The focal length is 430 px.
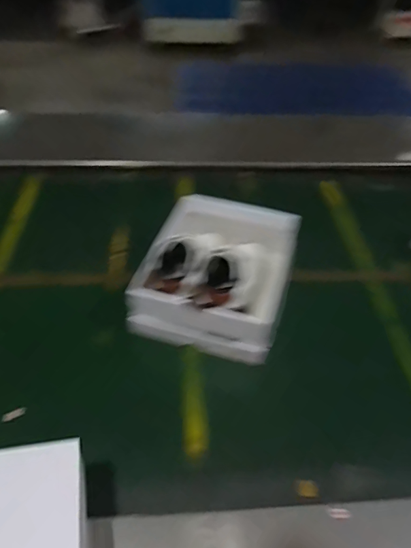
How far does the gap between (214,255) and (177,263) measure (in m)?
0.058

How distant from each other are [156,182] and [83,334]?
1.419ft

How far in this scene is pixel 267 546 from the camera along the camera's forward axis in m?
0.468

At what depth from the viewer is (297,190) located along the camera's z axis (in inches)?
42.80

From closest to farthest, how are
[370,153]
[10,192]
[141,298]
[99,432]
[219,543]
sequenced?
[219,543] → [141,298] → [99,432] → [10,192] → [370,153]

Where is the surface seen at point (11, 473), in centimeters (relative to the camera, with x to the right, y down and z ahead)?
(-18.7, 19.2, 41.1)

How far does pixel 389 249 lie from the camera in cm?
88.0

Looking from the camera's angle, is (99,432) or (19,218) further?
(19,218)

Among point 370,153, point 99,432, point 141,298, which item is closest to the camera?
point 141,298

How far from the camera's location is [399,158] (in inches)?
43.62

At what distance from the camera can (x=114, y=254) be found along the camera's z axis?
0.832m

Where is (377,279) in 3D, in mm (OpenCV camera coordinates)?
(348, 12, 863)

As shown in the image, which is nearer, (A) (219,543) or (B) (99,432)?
(A) (219,543)

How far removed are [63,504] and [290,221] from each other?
0.560 meters

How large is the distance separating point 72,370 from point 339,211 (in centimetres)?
62.7

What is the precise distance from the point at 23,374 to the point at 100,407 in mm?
157

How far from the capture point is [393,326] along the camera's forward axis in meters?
0.720

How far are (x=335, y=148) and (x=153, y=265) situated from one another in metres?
0.700

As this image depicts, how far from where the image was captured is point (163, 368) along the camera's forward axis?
821 millimetres

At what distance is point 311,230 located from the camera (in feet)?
2.942

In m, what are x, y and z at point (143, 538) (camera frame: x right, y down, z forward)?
(-0.068, 0.291, 0.470)

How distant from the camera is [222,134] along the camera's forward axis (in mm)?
1075
